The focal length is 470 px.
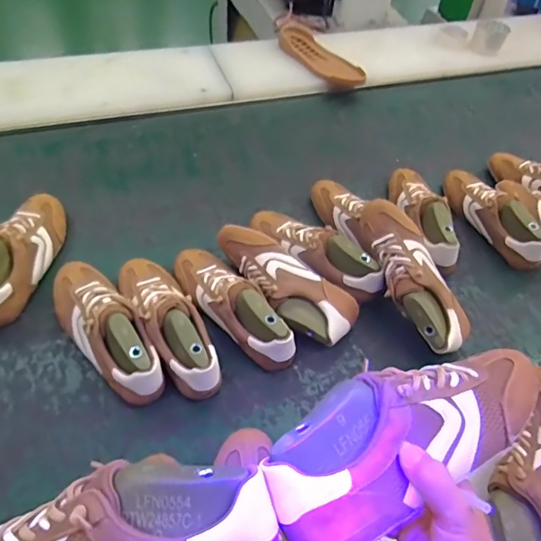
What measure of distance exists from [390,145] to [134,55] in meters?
0.687

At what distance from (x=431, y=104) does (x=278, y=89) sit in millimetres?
399

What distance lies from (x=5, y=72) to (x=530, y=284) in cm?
122.9

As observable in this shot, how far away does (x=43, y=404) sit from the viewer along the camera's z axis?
639 mm

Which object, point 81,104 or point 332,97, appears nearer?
point 81,104

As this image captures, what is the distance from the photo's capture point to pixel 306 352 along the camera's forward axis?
29.24 inches

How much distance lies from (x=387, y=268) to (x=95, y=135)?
72.2 centimetres

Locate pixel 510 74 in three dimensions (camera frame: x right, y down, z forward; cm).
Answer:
(71.8, -58.5, 139.4)

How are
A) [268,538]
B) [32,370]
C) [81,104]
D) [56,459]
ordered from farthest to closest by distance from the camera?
[81,104] → [32,370] → [56,459] → [268,538]

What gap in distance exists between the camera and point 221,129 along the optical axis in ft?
3.712

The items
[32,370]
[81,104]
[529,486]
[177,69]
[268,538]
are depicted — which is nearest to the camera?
[268,538]

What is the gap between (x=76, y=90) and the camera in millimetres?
1077

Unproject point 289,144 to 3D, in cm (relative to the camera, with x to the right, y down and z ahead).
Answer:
(4.6, -30.1, 111.3)

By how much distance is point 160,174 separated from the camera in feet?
3.205

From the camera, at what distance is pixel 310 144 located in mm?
1107

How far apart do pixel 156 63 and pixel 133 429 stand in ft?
3.034

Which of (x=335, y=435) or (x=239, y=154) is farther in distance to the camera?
(x=239, y=154)

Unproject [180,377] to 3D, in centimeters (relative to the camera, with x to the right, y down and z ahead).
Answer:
(-12.4, 14.8, 64.2)

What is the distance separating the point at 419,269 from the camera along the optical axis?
27.57 inches

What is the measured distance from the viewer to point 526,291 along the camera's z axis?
0.850 meters

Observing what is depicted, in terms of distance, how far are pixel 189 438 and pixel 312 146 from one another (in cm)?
73.0

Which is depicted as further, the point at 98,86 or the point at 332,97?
the point at 332,97

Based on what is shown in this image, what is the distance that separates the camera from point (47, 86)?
1.075m
